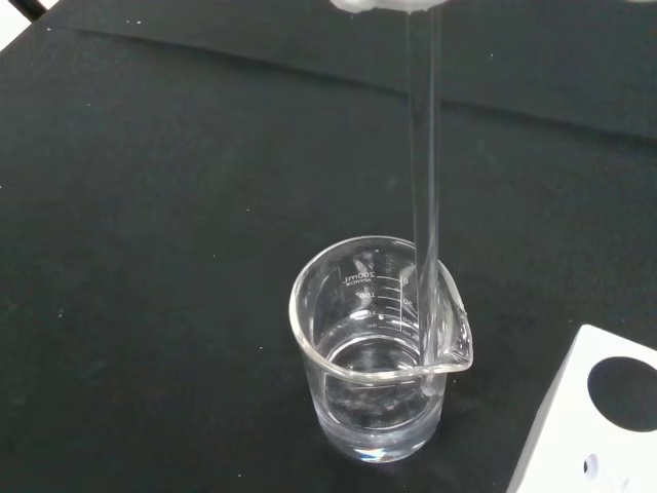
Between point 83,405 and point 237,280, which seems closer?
point 83,405

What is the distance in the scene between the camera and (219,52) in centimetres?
50.6

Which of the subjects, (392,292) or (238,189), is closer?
(392,292)

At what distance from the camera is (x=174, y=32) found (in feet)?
1.726

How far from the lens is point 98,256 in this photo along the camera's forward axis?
39.1 centimetres

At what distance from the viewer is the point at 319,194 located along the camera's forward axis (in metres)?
0.410

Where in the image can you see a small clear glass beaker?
(379, 355)

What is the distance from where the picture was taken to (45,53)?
52.0cm

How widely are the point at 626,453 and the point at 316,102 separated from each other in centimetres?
32.2

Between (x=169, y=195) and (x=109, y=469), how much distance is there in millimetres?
179

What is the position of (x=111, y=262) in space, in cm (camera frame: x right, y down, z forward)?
(-13.5, 0.9, 38.7)

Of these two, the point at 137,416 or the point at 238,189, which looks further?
the point at 238,189

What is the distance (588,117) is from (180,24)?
33.5cm

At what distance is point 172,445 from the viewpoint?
316 mm

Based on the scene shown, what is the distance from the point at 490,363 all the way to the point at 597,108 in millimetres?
218

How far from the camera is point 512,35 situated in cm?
49.6

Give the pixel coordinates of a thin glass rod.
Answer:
(423, 186)

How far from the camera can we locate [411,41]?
0.497 metres

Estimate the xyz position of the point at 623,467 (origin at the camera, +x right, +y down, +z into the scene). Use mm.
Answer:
(102, 77, 221)
